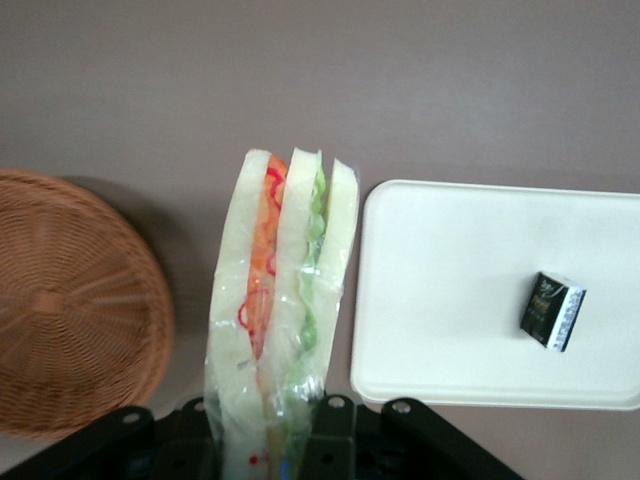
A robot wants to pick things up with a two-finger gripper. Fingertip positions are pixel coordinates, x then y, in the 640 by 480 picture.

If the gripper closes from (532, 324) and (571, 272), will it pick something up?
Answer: No

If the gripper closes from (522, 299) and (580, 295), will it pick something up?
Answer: Yes

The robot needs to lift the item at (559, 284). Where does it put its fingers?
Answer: [[529, 280], [583, 282]]

